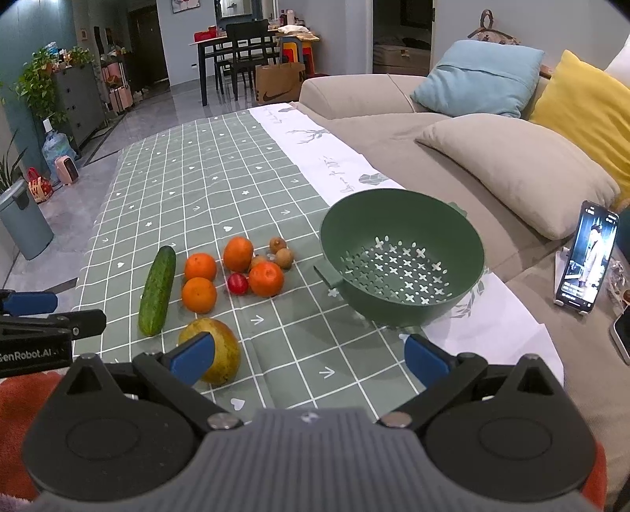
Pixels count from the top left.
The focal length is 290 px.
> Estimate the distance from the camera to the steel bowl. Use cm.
No steel bowl visible
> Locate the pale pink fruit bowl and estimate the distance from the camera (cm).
Not in frame
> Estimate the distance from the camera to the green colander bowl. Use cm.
40.6 cm
